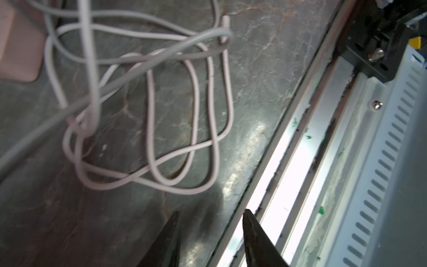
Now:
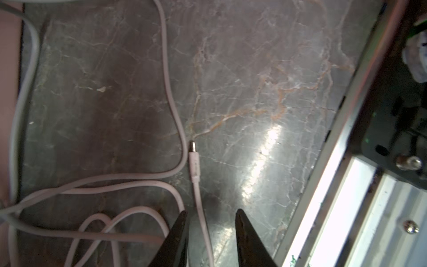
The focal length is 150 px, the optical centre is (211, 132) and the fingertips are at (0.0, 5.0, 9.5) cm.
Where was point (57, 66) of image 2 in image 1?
out of view
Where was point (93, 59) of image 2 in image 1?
out of view
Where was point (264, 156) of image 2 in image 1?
[276, 42]
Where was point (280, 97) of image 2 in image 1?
[290, 3]
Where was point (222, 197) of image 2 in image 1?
[243, 65]
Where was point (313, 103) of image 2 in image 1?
[312, 14]
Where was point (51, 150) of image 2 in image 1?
out of view
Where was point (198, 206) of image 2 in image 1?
[225, 67]
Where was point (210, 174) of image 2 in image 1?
[234, 46]
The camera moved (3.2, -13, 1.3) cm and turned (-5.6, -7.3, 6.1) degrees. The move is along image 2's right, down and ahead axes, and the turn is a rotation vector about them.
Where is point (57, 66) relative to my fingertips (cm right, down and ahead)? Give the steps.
Match in image 1: out of view, so can't triangulate
Depth by eye: about 12.4 cm
Right of the camera: about -12.8 cm
Down from the camera: about -5.1 cm
Offset = (right, down, depth) - fingertips = (-12.8, -5.1, 12.4) - (0.0, 5.0, 9.5) = (-12.8, -10.1, 2.9) cm
Is that point where the fingertips would close? no
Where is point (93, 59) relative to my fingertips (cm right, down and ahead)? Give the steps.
Match in image 1: out of view, so can't triangulate
Depth by eye: about 12.5 cm
Right of the camera: about -9.8 cm
Down from the camera: about -5.7 cm
Offset = (right, down, depth) - fingertips = (-9.8, -5.7, 12.5) - (0.0, 5.0, 9.5) = (-9.8, -10.7, 3.0) cm
Is that point where the fingertips would close? no
